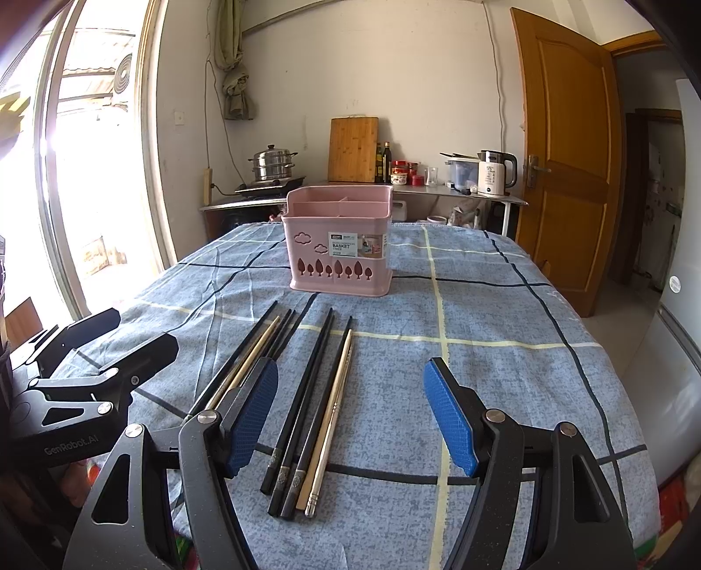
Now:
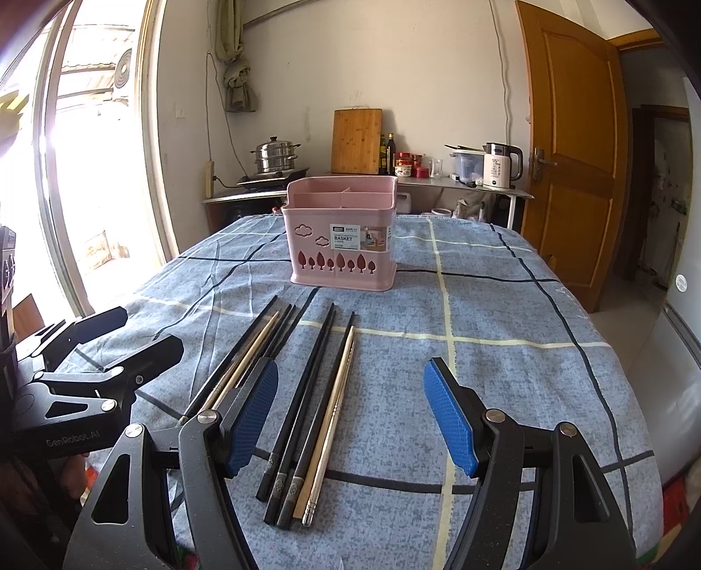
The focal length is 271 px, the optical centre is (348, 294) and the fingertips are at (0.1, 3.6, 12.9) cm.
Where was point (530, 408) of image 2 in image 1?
[521, 405]
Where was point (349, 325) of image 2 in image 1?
[347, 329]
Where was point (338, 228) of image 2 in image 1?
[336, 236]
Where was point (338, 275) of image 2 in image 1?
[336, 281]
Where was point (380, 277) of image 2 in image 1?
[376, 283]
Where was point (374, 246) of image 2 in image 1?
[370, 253]
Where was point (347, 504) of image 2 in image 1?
[347, 495]
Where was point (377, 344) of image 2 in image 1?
[374, 347]
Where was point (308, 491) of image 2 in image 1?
[310, 484]
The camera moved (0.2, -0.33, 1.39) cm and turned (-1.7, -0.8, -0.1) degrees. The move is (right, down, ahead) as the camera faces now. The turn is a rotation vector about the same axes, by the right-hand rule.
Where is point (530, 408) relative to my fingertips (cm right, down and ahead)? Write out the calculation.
Match in image 1: (521, 405)
Lens distortion: too large to triangulate
Estimated depth ≈ 17.6 cm
Right of the camera ≈ 15.4 cm
Down from the camera ≈ 9.7 cm
From the fingertips = (right, down, depth) − fingertips = (15.4, 9.7, 17.6) − (0.1, 3.6, 12.9) = (15.3, 6.1, 4.7) cm
Between the fingers? no
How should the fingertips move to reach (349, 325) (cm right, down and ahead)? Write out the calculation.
Match in image 1: (347, 329)
Lens distortion: small
With the camera's turn undone = (347, 329) rotated by (1.7, 0.8, 0.1) degrees = (351, 321)
Disparity in y = 321 − 325 = -4 px, too small to triangulate
Estimated depth ≈ 29.3 cm
Right of the camera = (x − centre x) × depth / focal length = (349 − 348) × 29.3 / 271 = 0.1 cm
Down from the camera = (y − centre y) × depth / focal length = (325 − 294) × 29.3 / 271 = 3.4 cm
From the fingertips = (right, down, depth) − fingertips = (0.1, 3.4, 29.3) − (0.1, 3.6, 12.9) = (0.0, -0.2, 16.4) cm
Between the fingers? no
